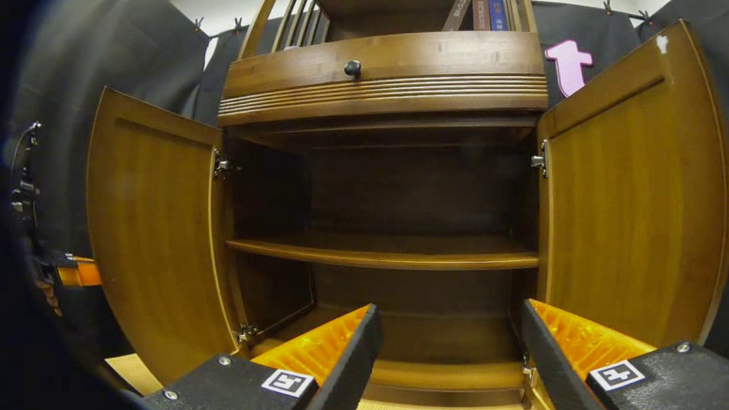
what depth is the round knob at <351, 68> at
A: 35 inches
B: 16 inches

B

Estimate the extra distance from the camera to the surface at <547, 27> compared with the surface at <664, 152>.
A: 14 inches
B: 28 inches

B

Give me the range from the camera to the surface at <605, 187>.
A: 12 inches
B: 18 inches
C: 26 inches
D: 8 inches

D

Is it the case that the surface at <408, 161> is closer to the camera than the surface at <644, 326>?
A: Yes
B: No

B

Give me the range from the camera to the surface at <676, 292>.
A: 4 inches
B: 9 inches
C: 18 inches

A

